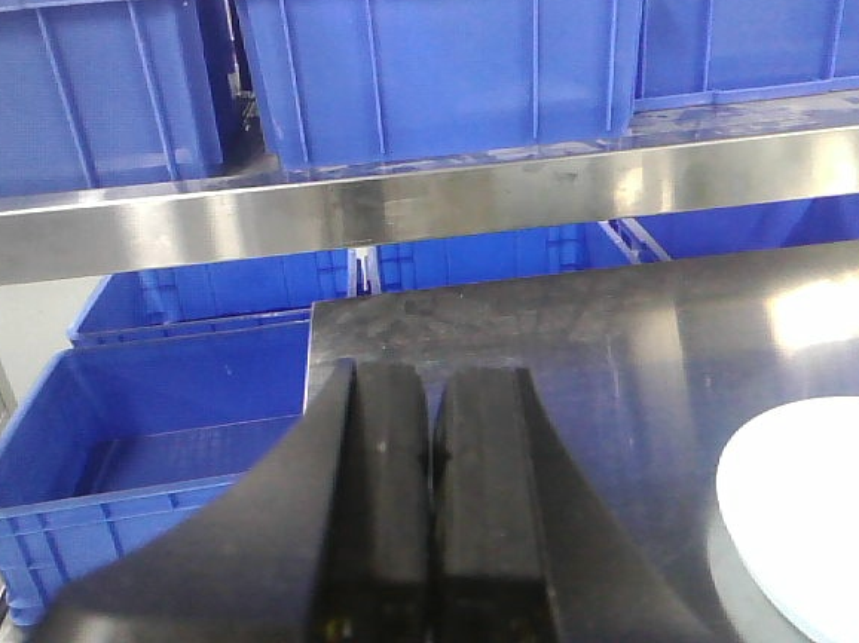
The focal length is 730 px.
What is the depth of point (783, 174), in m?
0.599
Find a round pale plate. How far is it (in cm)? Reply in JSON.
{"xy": [810, 475], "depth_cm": 38.7}
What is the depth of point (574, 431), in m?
0.444
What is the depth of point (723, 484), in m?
0.363
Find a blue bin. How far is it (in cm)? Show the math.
Position in the image: (391, 55)
Edge pixels: (249, 61), (639, 23)
Size in pixels = sqrt((639 - 249)^2 + (61 - 23)^2) = 392 px
True size ≈ 32.6 cm
Depth = focal length * true size / size in pixels = 730 * 32.6 / 392 = 60.7 cm
